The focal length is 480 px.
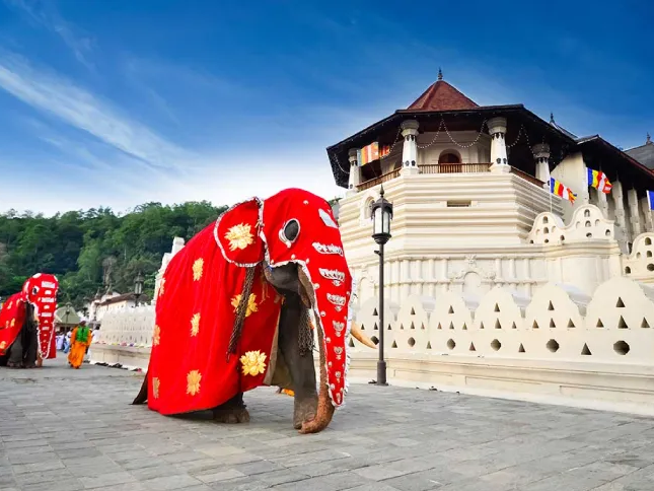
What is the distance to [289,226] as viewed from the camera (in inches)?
173

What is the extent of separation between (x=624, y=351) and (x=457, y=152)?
1937cm

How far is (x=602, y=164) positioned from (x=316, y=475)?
2948 cm

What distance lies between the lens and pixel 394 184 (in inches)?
851

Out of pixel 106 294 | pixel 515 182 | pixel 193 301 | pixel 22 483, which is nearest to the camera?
pixel 22 483

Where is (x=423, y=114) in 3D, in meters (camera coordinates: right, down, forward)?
(4.31, -5.87, 21.46)

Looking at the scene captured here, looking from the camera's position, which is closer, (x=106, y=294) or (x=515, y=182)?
(x=515, y=182)

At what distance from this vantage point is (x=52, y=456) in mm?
3217

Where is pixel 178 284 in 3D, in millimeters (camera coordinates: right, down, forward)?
(-1738, 459, 5704)

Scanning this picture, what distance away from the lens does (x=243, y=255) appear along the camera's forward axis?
475 cm

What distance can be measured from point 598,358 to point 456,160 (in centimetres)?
1954

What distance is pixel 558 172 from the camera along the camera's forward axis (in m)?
26.7

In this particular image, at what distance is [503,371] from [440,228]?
550 inches

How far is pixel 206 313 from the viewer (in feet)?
16.3

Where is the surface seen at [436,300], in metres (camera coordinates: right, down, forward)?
(1.85, 0.93, 8.09)

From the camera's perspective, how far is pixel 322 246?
4162 mm

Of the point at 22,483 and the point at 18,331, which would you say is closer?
the point at 22,483

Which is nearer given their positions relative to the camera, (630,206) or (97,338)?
(97,338)

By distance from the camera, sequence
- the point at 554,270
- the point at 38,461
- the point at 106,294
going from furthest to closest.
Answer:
the point at 106,294, the point at 554,270, the point at 38,461

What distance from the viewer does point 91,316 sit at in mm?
62943

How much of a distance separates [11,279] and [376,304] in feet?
268

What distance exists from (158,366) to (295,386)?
2.04 m

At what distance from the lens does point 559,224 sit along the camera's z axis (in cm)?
1877
